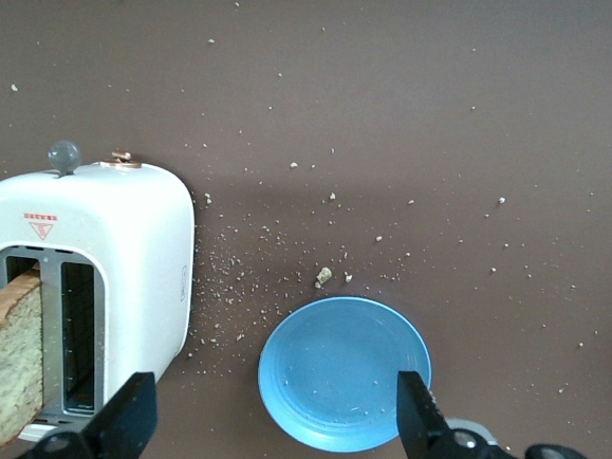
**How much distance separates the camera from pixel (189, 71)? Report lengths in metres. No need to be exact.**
0.42

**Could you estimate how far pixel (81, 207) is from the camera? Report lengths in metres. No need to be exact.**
0.29

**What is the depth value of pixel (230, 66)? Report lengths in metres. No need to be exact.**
0.42

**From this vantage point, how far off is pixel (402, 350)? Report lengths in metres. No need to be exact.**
0.47

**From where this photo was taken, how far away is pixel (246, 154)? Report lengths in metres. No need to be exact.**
0.44

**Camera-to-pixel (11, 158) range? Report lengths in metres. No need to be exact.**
0.44

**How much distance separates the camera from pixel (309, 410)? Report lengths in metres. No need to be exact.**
0.50

